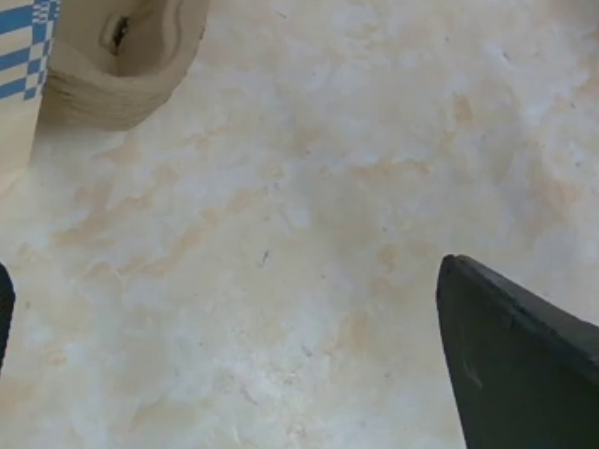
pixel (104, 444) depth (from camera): 33.3 centimeters
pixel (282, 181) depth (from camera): 40.2 centimeters
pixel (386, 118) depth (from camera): 43.9 centimeters
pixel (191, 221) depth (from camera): 37.5 centimeters
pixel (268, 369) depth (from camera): 37.3 centimeters
